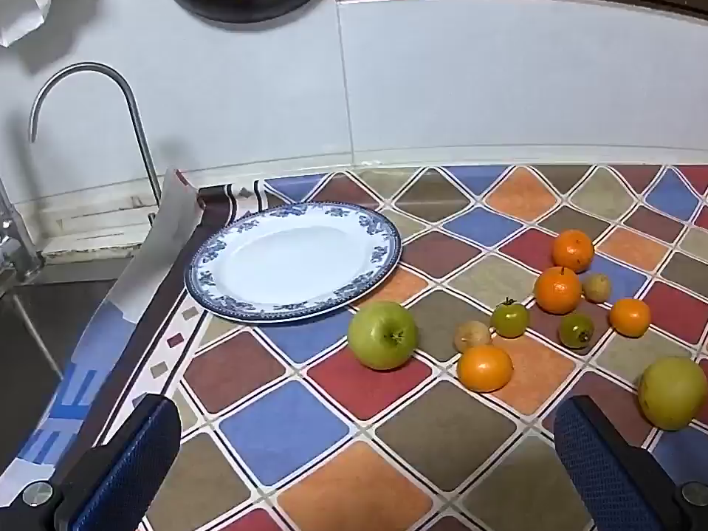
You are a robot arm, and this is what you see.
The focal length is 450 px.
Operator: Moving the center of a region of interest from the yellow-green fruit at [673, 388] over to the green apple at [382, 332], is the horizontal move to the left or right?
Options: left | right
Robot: left
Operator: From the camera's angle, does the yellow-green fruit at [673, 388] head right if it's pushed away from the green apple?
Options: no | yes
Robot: yes
